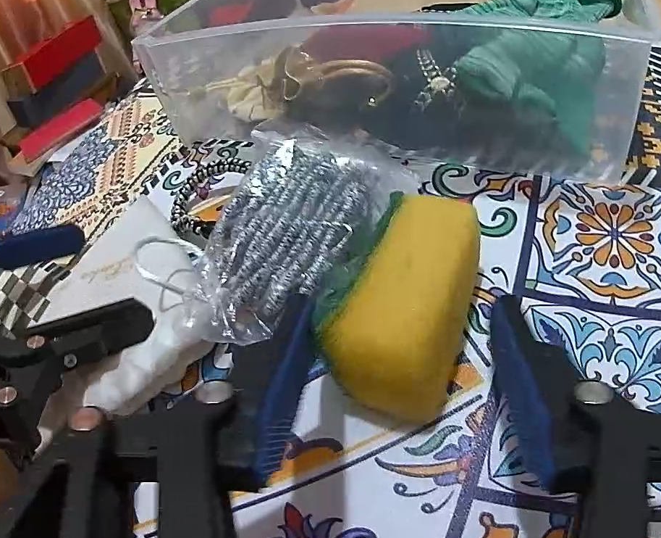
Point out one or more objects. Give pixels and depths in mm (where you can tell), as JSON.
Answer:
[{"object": "clear plastic bin", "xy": [413, 59]}, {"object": "yellow-green sponge", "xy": [405, 306], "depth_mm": 113}, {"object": "white cloth pouch", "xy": [123, 291]}, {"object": "bagged silver scourer", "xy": [297, 219], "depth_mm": 153}]

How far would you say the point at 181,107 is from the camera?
244 mm

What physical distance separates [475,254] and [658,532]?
105mm

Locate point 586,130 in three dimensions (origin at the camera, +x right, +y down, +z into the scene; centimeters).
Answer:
(9.5, -5.0, 14.2)

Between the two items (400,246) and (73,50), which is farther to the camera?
(73,50)

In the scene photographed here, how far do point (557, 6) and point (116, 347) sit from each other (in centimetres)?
23.0

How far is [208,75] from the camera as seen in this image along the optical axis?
20.9 cm

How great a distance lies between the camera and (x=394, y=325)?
0.363ft

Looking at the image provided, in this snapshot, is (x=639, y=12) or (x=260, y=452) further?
(x=639, y=12)

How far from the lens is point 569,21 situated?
113 millimetres

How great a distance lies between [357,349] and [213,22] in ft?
0.78

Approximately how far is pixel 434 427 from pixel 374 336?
0.130 ft

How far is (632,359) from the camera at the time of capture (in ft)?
0.39

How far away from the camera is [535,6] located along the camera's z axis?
0.533 ft

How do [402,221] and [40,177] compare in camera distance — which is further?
[40,177]

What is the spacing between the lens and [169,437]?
2.88 inches

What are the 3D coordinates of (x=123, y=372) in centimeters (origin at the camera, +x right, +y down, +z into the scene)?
(-7.5, 3.9, 14.7)

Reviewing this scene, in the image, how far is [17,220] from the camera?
29.0 centimetres
